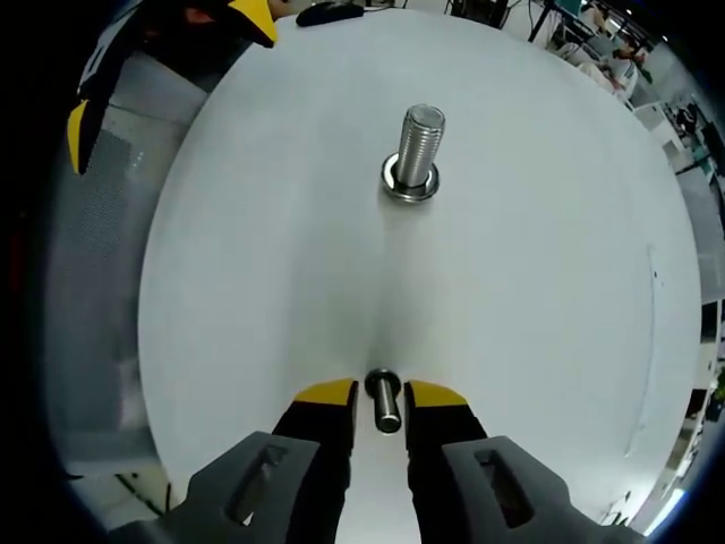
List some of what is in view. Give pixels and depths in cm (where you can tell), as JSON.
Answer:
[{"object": "small bolt", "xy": [385, 401]}, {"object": "washer", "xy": [408, 187], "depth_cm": 13.4}, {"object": "large bolt", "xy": [416, 146], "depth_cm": 10.0}]

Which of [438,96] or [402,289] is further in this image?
[438,96]

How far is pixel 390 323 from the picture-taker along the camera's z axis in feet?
0.449

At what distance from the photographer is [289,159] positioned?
156 mm

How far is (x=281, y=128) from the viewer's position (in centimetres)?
16.2

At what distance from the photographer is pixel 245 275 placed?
14.2 cm

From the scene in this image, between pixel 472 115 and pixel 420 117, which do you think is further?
pixel 472 115

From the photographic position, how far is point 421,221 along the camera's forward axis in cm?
14.7

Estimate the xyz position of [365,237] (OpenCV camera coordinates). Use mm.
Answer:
(-4, -24, 145)

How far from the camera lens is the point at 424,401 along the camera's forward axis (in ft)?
0.277

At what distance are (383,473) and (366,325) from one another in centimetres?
10.3

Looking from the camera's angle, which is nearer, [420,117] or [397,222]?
[420,117]

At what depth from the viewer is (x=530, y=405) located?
0.126 meters

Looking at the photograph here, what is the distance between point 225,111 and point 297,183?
0.481 ft

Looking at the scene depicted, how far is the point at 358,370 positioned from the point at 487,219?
0.128 m

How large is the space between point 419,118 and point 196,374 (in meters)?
0.209

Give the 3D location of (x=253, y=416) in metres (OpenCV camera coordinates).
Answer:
(-0.079, 0.093, 0.127)

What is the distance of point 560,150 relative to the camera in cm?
16.1
